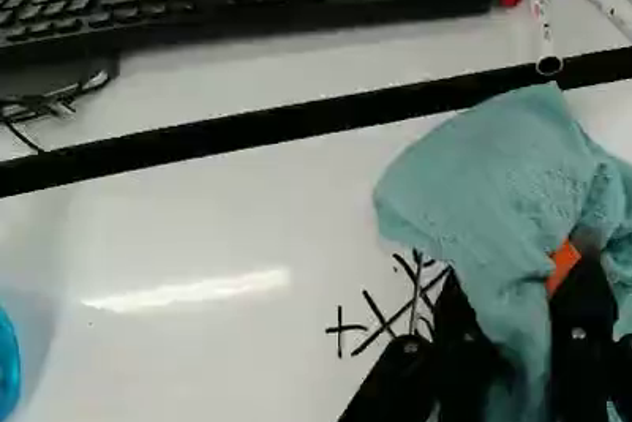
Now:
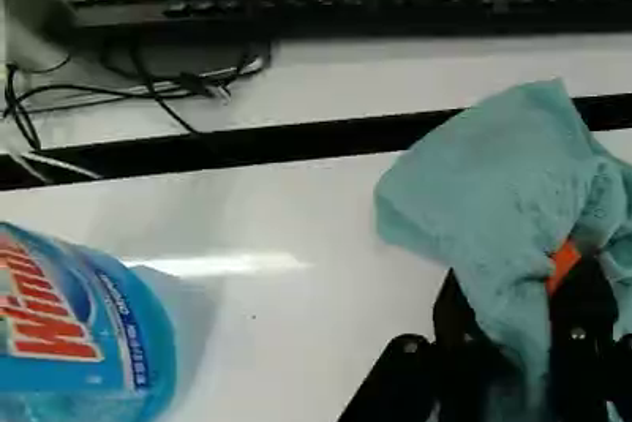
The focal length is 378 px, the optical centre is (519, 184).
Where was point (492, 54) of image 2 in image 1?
[339, 47]
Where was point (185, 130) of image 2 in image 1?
[33, 150]
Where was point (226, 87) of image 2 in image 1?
[70, 104]
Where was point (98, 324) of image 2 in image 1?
out of view
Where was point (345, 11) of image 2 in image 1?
[179, 17]
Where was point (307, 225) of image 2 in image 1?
[146, 231]
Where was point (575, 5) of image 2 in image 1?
out of view
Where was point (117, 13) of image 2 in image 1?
out of view
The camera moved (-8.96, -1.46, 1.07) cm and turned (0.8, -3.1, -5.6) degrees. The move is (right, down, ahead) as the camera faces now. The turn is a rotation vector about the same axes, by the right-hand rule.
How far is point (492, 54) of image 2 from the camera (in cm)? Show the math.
In image 1: (339, 47)
Lens distortion: small
Corrected for the turn = (339, 47) rotated by (-0.8, 3.1, 5.6) degrees = (378, 41)
Parallax in x = 378 - 492 = -114 px
Pixels from centre = 378 - 519 = -141 px
Depth = (focal length * move right - pixels from centre * move ahead) / parallax = (378 * (-8.96) - (-141) * 1.07) / (-114) = (-3386.88 - (-150.87)) / (-114) = -3236.01 / (-114) = 28.4 cm
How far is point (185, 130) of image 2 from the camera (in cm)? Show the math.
In image 1: (33, 150)
Lens distortion: too large to triangulate
Depth: about 25.2 cm
